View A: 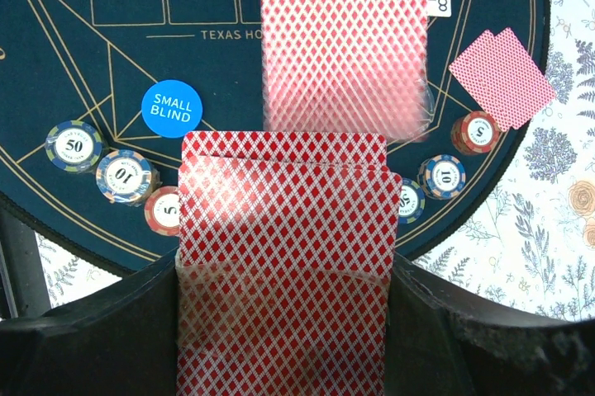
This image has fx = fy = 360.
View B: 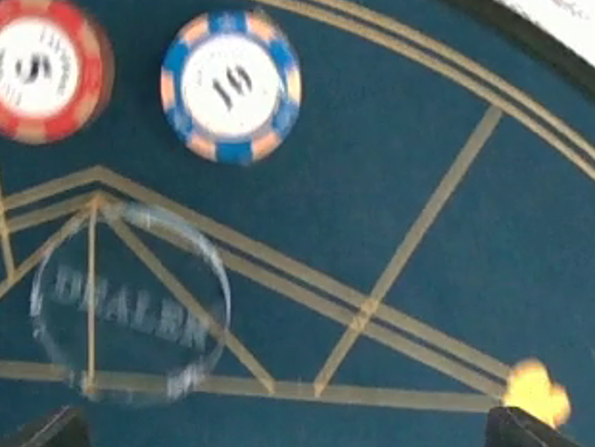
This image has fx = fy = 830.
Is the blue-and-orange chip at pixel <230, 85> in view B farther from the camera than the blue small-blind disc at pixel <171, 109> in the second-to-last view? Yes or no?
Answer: No
